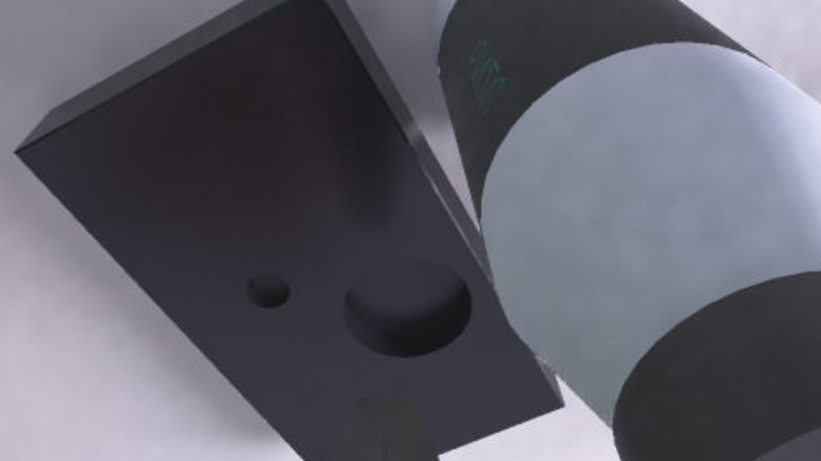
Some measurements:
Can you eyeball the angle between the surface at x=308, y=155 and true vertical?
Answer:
roughly 90°
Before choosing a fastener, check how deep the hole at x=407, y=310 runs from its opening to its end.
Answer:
roughly 0.8 centimetres
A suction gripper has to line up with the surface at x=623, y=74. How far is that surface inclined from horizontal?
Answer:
roughly 90°
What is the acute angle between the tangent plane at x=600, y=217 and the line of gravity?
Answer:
roughly 21°
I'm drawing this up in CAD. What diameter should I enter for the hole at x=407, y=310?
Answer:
roughly 3.0 centimetres
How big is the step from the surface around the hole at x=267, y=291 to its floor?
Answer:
roughly 0.3 centimetres
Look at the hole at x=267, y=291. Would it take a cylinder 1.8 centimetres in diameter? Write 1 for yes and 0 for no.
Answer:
0
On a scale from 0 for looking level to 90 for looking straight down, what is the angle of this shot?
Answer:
roughly 55°
